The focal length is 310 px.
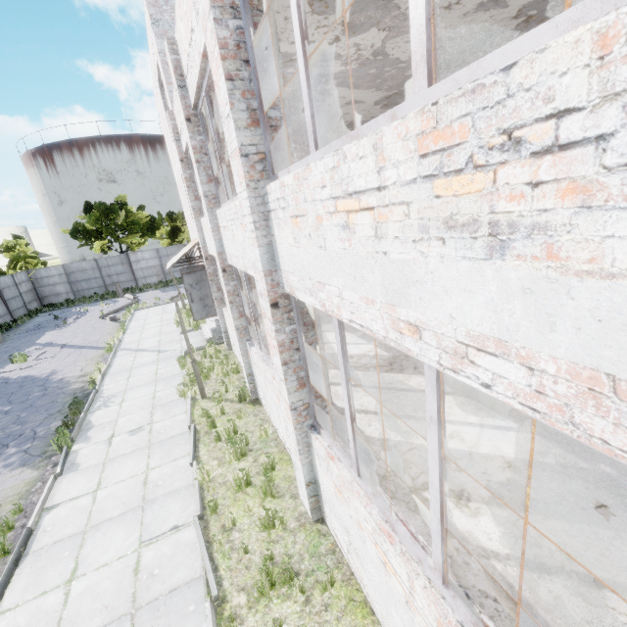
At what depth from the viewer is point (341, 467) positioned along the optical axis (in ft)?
13.1

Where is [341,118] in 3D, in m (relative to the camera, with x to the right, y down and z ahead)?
(0.96, -6.69, 10.73)

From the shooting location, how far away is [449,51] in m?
6.88

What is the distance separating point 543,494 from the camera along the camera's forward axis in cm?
401

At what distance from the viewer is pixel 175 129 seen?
10.9m

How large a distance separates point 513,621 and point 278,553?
3.33 meters

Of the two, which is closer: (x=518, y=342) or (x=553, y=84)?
(x=553, y=84)

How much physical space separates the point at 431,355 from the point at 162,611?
557cm

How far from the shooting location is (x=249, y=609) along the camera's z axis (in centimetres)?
432

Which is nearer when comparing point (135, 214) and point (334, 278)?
point (334, 278)

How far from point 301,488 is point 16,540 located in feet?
18.2

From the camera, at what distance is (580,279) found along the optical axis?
1017 mm

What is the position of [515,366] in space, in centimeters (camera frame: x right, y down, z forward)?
(85, 22, 131)

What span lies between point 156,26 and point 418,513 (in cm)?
1497

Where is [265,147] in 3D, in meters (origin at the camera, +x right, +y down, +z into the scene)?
(-0.56, -1.96, 3.71)

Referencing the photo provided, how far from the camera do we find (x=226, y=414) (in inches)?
348

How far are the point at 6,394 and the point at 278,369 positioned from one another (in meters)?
14.1

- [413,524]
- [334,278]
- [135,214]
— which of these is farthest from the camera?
[135,214]

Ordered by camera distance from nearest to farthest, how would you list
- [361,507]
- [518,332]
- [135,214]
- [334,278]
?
[518,332], [334,278], [361,507], [135,214]

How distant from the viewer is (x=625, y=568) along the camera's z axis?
3150 mm

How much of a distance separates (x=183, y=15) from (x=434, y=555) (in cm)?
831

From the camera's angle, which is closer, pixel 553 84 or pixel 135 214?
pixel 553 84

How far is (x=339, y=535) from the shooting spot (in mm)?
4750
